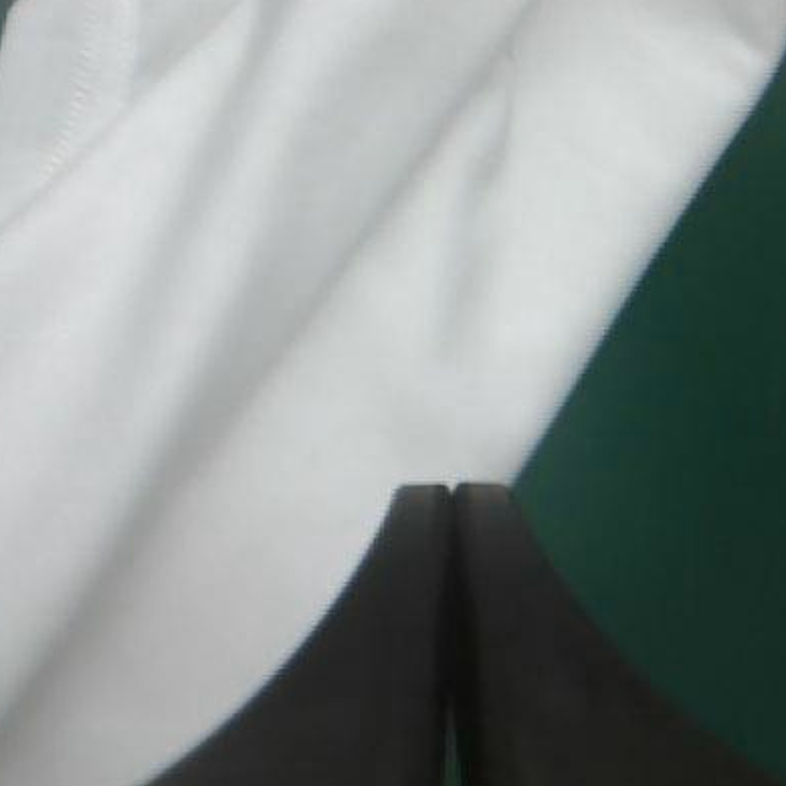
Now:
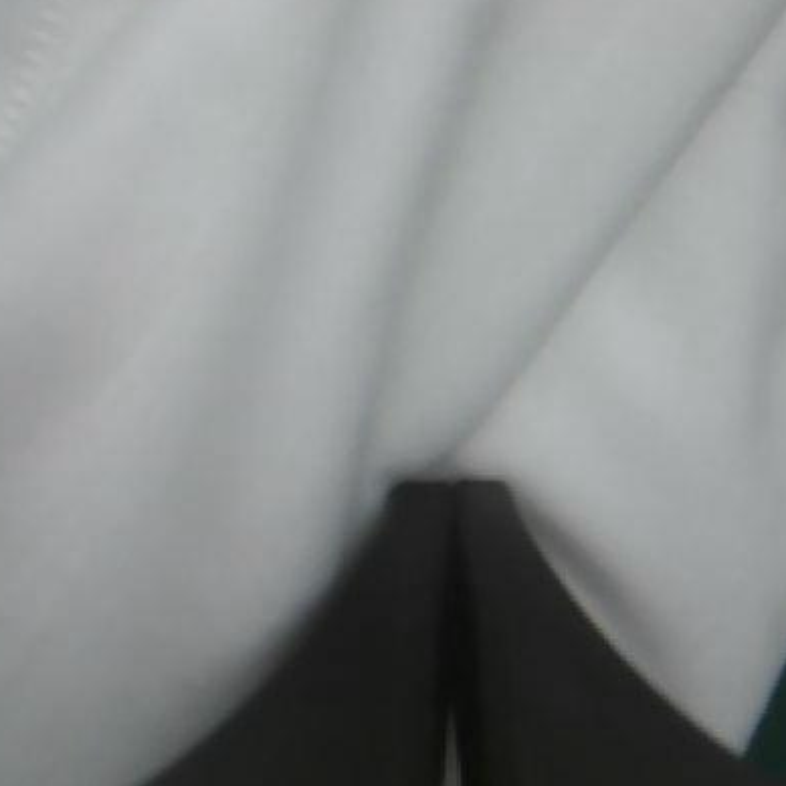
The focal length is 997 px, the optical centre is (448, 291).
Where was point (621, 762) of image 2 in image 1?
on the gripper
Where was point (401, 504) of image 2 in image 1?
on the gripper
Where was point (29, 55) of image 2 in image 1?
[65, 175]
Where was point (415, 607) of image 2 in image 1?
on the gripper
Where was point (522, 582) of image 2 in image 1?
on the gripper
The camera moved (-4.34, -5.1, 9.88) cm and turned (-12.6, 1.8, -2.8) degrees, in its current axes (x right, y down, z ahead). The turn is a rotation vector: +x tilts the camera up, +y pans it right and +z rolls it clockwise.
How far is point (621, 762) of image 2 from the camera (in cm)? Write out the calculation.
Match in image 1: it moves with the camera, so can't triangulate
Depth by eye ~ 6.5 cm
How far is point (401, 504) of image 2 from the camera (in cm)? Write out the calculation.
Match in image 1: it moves with the camera, so can't triangulate
Depth by eye ~ 10.8 cm
